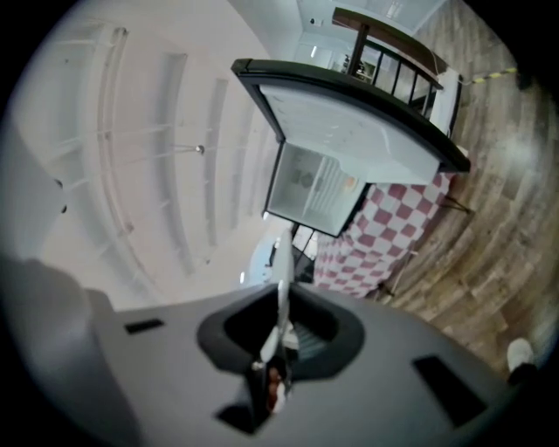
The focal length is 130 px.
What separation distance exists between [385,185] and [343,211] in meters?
0.28

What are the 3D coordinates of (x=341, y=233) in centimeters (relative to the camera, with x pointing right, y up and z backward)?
(33.2, -6.7, -68.9)

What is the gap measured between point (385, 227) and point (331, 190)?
0.39 m

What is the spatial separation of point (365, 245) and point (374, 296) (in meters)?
0.94

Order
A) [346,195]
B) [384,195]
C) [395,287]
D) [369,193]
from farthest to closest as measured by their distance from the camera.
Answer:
[395,287] → [346,195] → [369,193] → [384,195]

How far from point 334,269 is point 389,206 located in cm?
43.4

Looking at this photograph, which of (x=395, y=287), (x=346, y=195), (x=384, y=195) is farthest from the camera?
(x=395, y=287)

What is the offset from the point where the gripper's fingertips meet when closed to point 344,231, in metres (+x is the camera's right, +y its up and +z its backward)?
(0.359, -0.005, -0.581)

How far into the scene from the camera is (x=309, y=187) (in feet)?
2.65

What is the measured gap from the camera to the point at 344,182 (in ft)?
2.42

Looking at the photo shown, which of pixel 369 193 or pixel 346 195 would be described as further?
pixel 346 195

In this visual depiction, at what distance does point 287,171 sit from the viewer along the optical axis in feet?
2.52

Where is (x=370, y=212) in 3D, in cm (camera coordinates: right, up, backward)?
(38.3, 3.8, -49.9)

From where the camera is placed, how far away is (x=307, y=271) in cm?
136.6

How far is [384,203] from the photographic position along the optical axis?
17.95 inches

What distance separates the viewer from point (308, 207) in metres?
0.86

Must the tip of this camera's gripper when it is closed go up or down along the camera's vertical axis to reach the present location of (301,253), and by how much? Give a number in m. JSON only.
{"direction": "down", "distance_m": 0.274}

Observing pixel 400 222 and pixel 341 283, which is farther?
pixel 341 283

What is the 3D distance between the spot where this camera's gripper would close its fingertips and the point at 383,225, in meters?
0.60

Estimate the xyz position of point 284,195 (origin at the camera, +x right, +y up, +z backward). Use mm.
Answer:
(22, 179, -883)

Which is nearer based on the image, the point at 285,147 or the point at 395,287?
the point at 285,147

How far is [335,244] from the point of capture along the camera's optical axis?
76.6 centimetres

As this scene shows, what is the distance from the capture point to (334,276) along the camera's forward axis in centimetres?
71.6

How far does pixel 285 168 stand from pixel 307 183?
0.632 ft

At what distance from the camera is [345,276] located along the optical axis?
69.8 centimetres

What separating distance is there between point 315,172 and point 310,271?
3.423 feet
